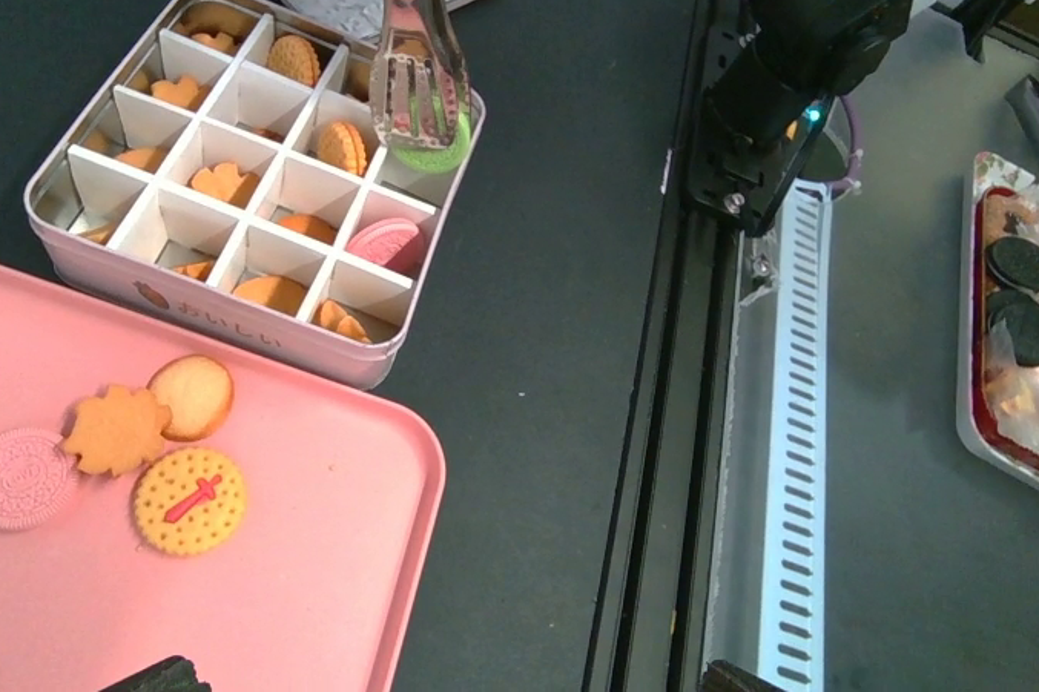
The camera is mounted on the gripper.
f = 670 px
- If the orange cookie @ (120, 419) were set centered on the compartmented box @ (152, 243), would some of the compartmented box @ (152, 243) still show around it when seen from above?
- yes
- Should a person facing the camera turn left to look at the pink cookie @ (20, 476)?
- no
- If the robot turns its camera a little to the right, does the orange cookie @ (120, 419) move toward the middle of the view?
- no
